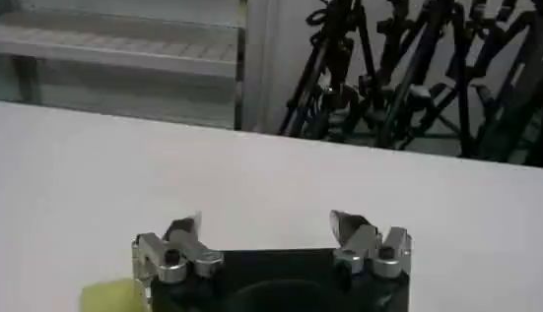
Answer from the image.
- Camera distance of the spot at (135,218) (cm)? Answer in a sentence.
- Relative to the camera, the spot at (135,218) sits at a depth of 27.7 cm.
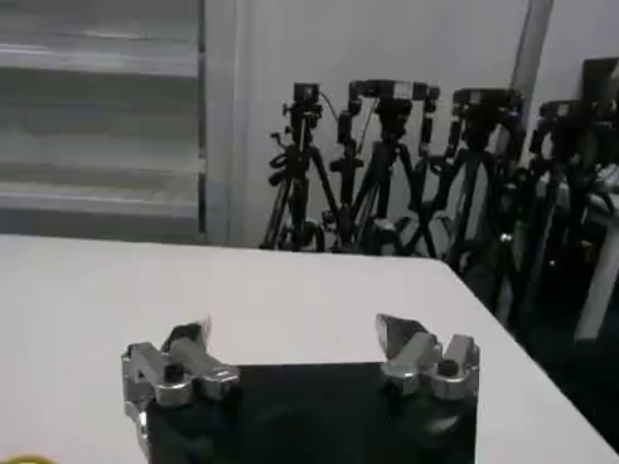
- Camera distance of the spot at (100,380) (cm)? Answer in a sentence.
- Relative to the camera, the spot at (100,380) sits at a depth of 35.3 cm.
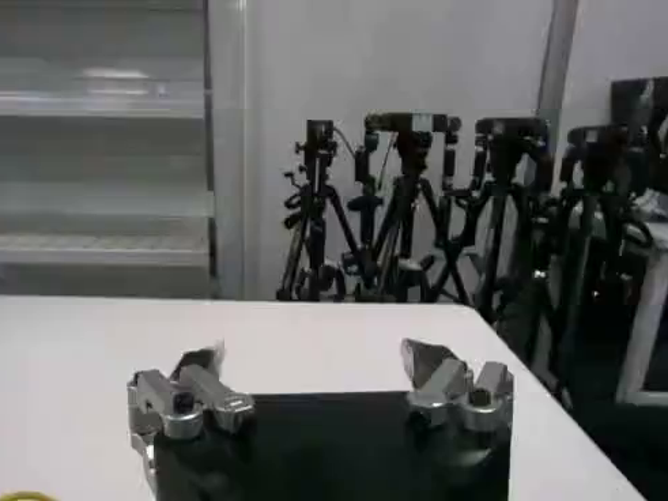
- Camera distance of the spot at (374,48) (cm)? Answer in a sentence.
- Relative to the camera, the spot at (374,48) sits at a depth of 156.8 cm.
